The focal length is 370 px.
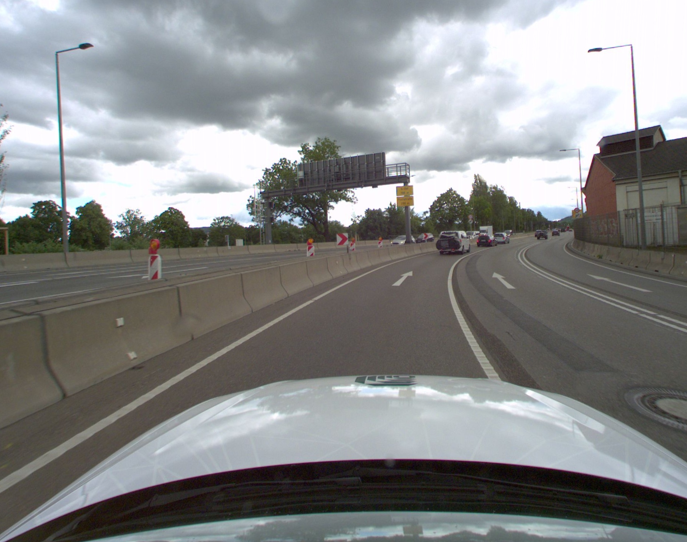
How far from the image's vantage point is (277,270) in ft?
31.7

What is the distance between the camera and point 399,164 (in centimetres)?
2906

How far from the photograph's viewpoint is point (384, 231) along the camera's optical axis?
207 ft

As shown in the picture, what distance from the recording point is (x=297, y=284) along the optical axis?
10.7 meters

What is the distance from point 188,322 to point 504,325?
5.11 meters

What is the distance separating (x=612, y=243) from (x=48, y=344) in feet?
84.4

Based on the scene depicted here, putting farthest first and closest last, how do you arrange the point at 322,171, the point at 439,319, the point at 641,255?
the point at 322,171 > the point at 641,255 > the point at 439,319

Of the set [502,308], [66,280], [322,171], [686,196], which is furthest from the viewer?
[322,171]

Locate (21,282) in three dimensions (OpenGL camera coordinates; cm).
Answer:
(-1094, -31, -1401)

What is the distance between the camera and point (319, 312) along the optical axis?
7.73 m

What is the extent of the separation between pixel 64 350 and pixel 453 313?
6.02 meters

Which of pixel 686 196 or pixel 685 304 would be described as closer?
pixel 685 304

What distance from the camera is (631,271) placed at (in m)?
15.0

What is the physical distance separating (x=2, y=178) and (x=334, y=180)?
836 inches

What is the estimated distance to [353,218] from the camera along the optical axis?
195 feet

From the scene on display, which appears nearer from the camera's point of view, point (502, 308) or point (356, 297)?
point (502, 308)

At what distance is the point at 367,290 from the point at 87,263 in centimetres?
1720

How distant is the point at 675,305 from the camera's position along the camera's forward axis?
25.1ft

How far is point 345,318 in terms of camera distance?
23.4 feet

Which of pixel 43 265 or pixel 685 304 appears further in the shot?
pixel 43 265

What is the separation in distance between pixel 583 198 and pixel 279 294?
1712 inches

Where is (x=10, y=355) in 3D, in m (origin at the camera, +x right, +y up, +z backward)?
(-2.85, -0.70, -3.60)

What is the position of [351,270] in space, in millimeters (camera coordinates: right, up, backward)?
(408, 50, -15984)
